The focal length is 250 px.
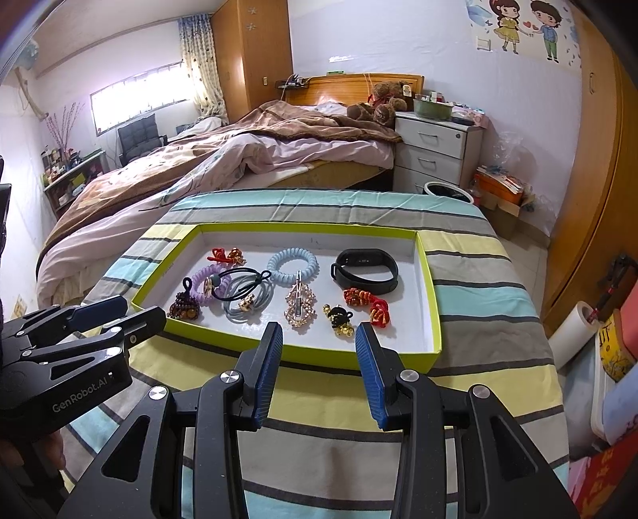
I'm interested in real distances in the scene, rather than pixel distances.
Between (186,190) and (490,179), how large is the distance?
140.5 cm

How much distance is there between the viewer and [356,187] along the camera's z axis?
118.3 cm

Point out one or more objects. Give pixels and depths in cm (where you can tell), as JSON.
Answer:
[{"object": "paper roll", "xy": [574, 335]}, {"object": "red braided cord", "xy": [379, 312]}, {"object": "blue coil tie", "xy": [293, 266]}, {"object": "lime-green tray", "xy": [433, 311], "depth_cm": 17.6}, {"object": "black wristband", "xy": [365, 272]}, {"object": "gold-black charm", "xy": [339, 317], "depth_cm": 19.6}]

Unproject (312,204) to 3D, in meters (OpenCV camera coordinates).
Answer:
(-0.008, -0.100, 0.378)

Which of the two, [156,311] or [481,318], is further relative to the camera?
[481,318]

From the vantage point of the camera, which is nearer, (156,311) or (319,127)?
(156,311)

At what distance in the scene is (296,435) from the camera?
139 millimetres

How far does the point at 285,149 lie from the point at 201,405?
100.8 cm

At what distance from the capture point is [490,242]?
0.919 feet

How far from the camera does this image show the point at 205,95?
2.082m

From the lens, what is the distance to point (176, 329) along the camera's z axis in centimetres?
19.0

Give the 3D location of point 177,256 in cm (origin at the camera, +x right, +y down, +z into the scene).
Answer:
(-17.1, -1.4, 26.7)

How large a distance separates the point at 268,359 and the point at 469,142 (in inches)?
50.66

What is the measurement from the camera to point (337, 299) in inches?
9.01

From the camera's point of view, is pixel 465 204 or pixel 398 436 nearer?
pixel 398 436

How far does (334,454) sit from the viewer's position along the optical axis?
127mm

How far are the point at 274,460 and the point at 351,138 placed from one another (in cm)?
120.7

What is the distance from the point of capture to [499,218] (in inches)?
42.71
